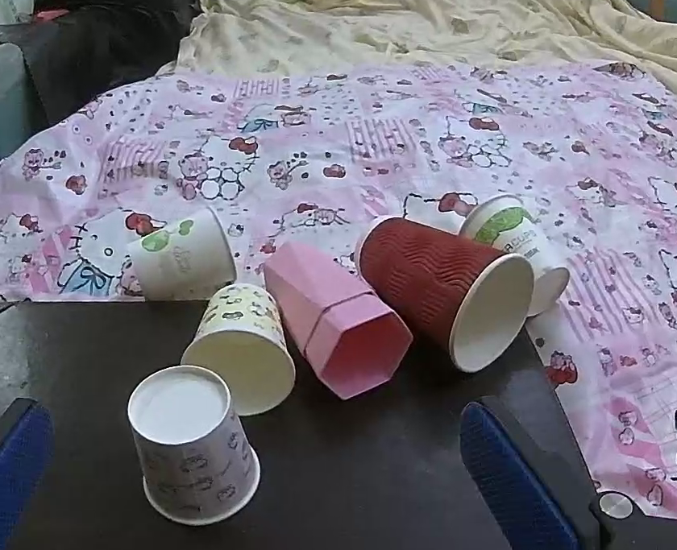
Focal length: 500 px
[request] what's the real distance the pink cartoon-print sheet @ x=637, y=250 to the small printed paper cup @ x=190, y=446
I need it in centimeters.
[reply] ~42.8 centimeters
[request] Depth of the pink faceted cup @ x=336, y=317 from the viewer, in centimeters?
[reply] ~30.5 centimeters
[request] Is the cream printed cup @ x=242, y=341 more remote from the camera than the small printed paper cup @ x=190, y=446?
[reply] yes
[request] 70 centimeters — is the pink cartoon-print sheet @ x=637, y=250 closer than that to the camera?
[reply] yes
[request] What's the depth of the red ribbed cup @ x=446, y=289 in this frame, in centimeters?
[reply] ~31.6 centimeters
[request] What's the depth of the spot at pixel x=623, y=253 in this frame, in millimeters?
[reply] ~417 millimeters
